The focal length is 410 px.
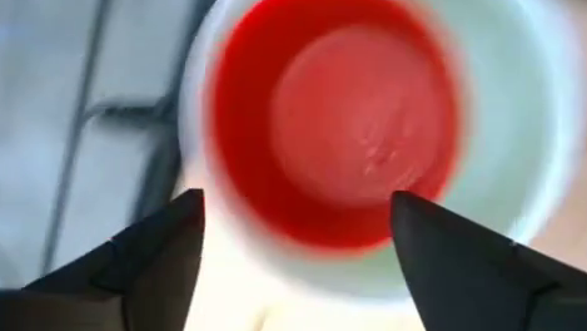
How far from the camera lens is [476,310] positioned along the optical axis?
2.97 inches

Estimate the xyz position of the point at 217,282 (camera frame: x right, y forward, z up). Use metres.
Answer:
(-0.054, 0.290, -0.082)

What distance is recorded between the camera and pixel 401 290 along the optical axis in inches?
7.35

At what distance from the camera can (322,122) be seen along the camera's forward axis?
218 millimetres

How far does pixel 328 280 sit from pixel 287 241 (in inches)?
1.09

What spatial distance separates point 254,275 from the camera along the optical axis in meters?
0.273

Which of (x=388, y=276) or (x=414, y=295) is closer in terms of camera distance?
(x=414, y=295)

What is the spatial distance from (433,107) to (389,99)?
0.021 meters

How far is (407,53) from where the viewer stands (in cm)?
20.2

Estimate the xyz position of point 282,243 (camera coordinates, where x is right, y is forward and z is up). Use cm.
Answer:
(-0.6, 20.9, -3.9)

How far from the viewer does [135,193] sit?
1.010 feet

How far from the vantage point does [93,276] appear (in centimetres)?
6.1

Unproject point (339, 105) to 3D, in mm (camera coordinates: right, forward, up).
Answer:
(24, 215, 31)

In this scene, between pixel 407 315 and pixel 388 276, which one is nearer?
pixel 388 276

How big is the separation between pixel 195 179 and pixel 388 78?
15.2cm

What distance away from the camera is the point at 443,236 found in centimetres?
8.4

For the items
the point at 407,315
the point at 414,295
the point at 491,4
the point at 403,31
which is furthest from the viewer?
the point at 407,315

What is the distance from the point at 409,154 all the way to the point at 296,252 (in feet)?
0.243

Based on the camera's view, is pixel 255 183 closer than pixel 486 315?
No

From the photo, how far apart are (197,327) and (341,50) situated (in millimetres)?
223

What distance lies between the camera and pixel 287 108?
22.2 cm

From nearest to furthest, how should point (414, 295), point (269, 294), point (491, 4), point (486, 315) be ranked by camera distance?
1. point (486, 315)
2. point (414, 295)
3. point (491, 4)
4. point (269, 294)

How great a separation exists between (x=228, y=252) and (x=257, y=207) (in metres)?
0.081
